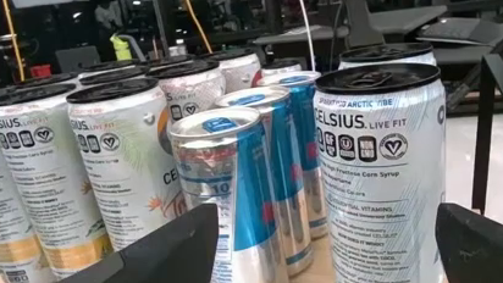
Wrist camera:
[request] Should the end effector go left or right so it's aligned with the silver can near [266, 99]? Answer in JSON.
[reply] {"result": "left"}
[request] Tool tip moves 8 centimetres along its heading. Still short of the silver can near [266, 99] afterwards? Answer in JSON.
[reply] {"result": true}
